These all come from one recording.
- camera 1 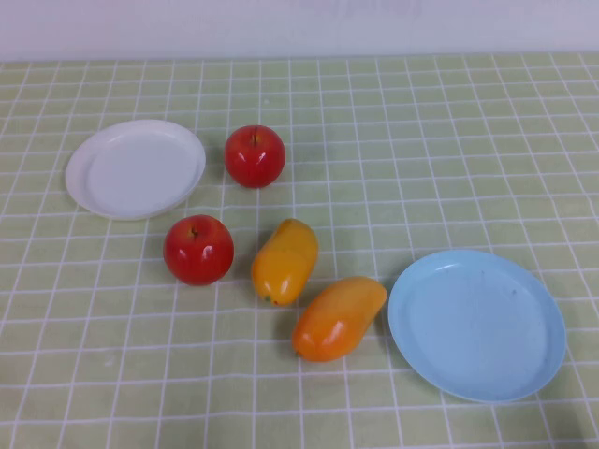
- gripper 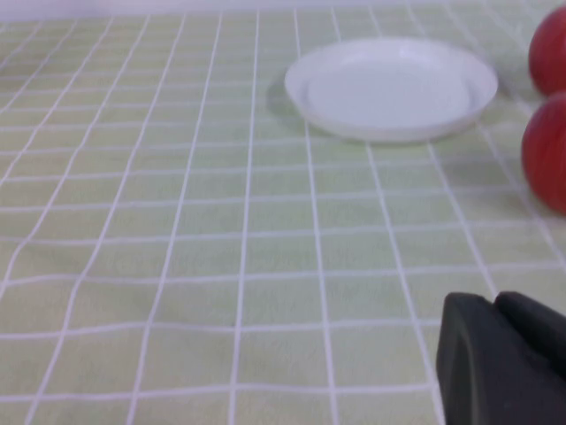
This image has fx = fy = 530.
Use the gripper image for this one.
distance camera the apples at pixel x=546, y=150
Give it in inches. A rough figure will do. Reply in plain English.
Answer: Close to 14 inches.
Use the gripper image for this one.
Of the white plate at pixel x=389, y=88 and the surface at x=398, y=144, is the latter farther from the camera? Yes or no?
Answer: no
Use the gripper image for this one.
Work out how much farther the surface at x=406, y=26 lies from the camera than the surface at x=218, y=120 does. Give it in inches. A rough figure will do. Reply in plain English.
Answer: That's about 6 inches.
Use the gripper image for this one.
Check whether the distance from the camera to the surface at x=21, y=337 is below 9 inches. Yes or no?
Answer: no
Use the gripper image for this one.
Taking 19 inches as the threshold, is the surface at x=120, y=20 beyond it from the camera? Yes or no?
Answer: yes
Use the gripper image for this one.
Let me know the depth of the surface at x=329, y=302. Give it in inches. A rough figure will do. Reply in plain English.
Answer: Depth: 13 inches.
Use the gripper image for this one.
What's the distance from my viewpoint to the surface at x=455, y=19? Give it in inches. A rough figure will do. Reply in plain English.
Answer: The surface at x=455, y=19 sits about 27 inches away.
